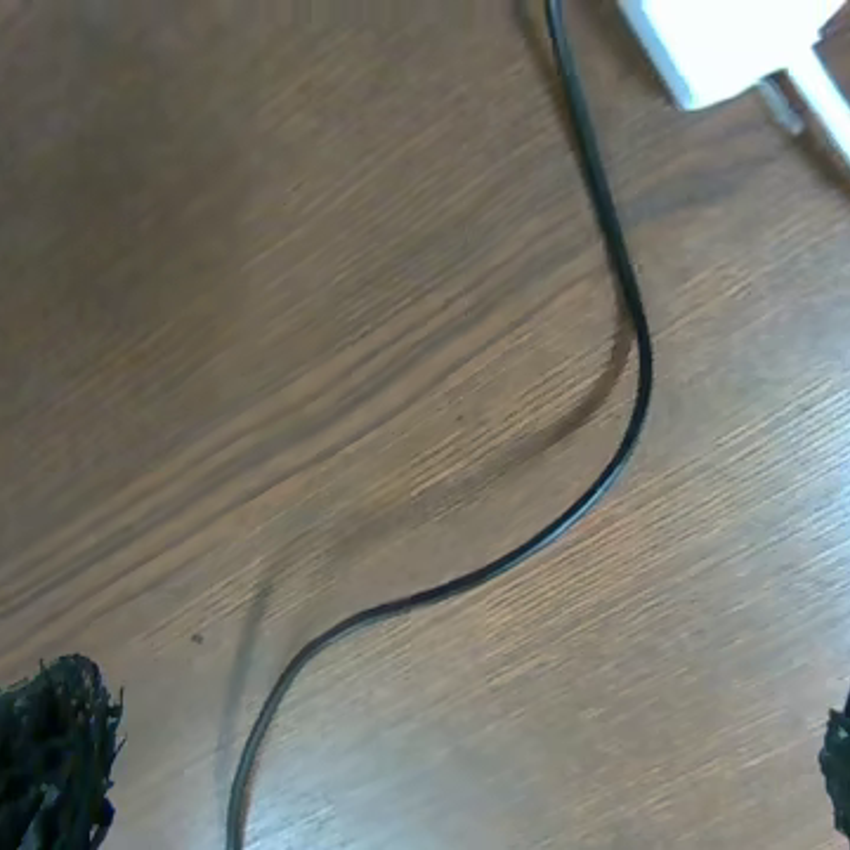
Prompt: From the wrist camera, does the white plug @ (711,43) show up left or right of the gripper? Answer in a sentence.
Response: The side of the gripper that the white plug @ (711,43) is on is the right.

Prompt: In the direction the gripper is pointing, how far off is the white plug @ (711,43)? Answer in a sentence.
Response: Looking down the gripper's axis, the fingertips are behind the white plug @ (711,43) by 164 millimeters.

